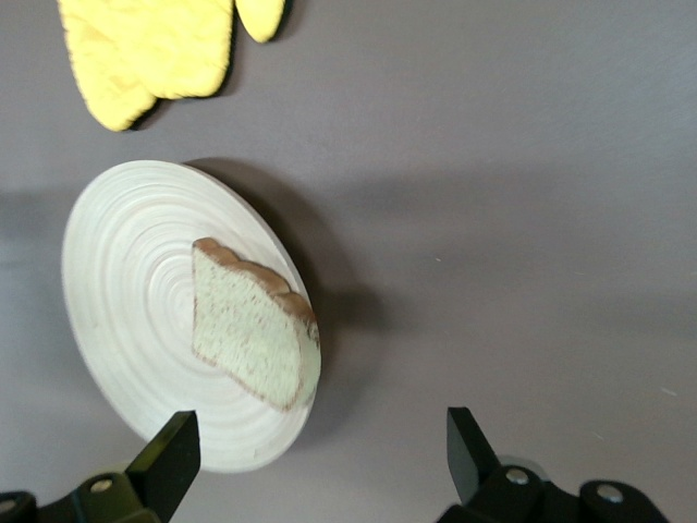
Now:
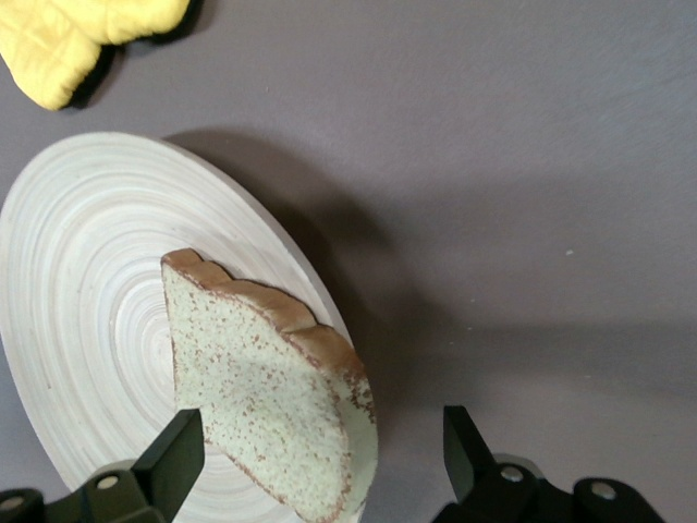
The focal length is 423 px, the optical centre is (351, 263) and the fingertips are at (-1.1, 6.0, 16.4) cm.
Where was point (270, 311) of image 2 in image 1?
[264, 281]
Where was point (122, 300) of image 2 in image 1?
[156, 267]
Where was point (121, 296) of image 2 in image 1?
[156, 265]
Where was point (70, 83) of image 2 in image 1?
[132, 117]
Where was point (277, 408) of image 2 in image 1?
[263, 340]
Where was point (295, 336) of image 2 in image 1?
[277, 297]
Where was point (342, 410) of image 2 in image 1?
[300, 340]
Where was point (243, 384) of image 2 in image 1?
[242, 326]
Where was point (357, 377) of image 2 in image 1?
[310, 322]
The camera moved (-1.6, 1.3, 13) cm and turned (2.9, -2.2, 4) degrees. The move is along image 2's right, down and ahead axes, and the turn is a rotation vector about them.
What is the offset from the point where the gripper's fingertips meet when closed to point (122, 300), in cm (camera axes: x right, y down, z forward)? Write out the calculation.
Same point in image 1: (156, 267)
Lens distortion: small
Without the rotation = (156, 267) rotated by (-2.9, 2.2, -4) degrees = (176, 301)
Disparity in x = 176 - 122 = 54 px
Pixels from centre = 176 - 351 = -175 px
Depth = (focal length · move right - pixels from centre · move ahead) / disparity = (423 · (-1.6) - (-175) · 13) / 54 = (-676.8 - (-2275)) / 54 = 1598.2 / 54 = 29.6 cm
Right of the camera ≈ -16.2 cm
Down from the camera ≈ 2.6 cm
Offset = (right, down, depth) - fingertips = (-16.2, 2.6, 29.6) - (-1.1, 6.0, 16.4) = (-15.1, -3.4, 13.2) cm
Between the fingers? no
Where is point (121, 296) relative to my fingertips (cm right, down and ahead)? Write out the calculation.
Same point in image 1: (156, 265)
Lens distortion: small
Without the rotation = (156, 265) rotated by (-2.9, 2.2, -4) degrees = (176, 299)
Disparity in x = 176 - 121 = 55 px
Pixels from centre = 176 - 351 = -175 px
Depth = (focal length · move right - pixels from centre · move ahead) / disparity = (423 · (-1.6) - (-175) · 13) / 55 = (-676.8 - (-2275)) / 55 = 1598.2 / 55 = 29.1 cm
Right of the camera ≈ -16.0 cm
Down from the camera ≈ 2.3 cm
Offset = (right, down, depth) - fingertips = (-16.0, 2.3, 29.1) - (-1.1, 6.0, 16.4) = (-14.9, -3.7, 12.7) cm
Between the fingers? no
